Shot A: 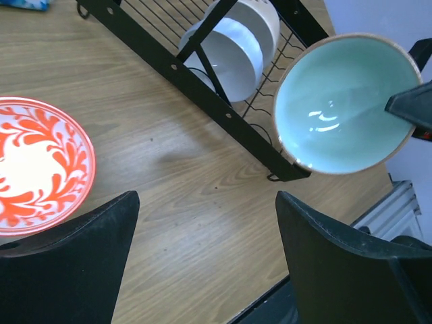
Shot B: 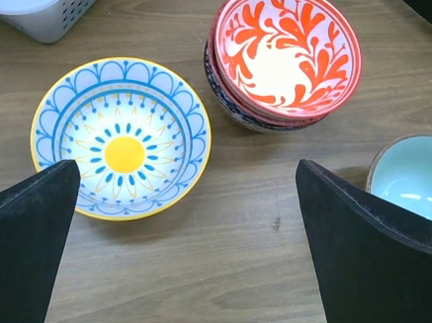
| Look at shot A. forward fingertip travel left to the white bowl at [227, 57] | 23.1 centimetres |
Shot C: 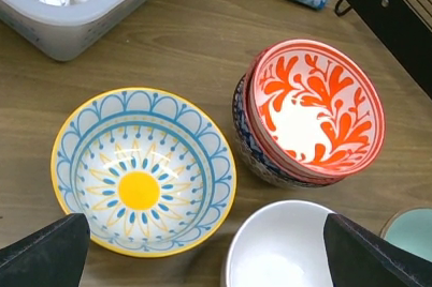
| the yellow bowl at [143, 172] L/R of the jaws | left |
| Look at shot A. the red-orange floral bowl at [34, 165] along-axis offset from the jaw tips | 8.2 centimetres |
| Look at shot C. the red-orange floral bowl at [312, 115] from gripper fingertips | 24.0 centimetres |
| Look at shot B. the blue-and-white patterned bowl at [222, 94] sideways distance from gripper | right 2.1 centimetres |
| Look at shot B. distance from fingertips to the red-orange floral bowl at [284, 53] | 21.6 centimetres |
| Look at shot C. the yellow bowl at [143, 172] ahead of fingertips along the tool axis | 12.5 centimetres |
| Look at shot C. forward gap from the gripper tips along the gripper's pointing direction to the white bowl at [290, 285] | 6.4 centimetres |
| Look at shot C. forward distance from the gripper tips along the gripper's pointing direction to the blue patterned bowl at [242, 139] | 14.1 centimetres |
